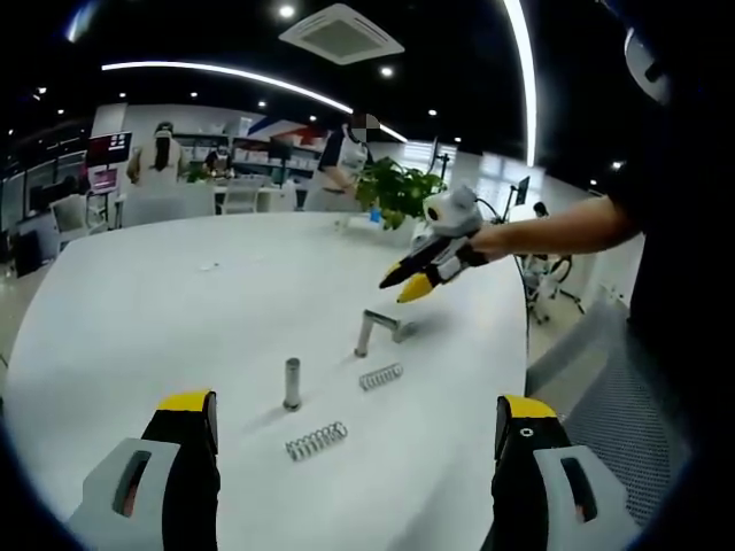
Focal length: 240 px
What's the camera's distance to the spot at pixel x=396, y=240? -> 90.1 centimeters
Guess how far the spot at pixel x=323, y=199 is from the lens. -> 151.6 centimeters
What's the z-distance of the spot at pixel x=167, y=349 from the camera? -> 20.9 centimeters
How far does the spot at pixel x=188, y=201 lie from the point of view of this shot? -> 88.3 centimeters
What's the depth of the spot at pixel x=414, y=212 in this frame? -> 84.8 centimeters
The spot at pixel x=517, y=136 vs the spot at pixel x=469, y=414: how much deeper into the scene is the first? -> 287.0 centimeters
What's the spatial distance between the spot at pixel x=323, y=199 and the spot at pixel x=469, y=414? -> 152.4 centimeters
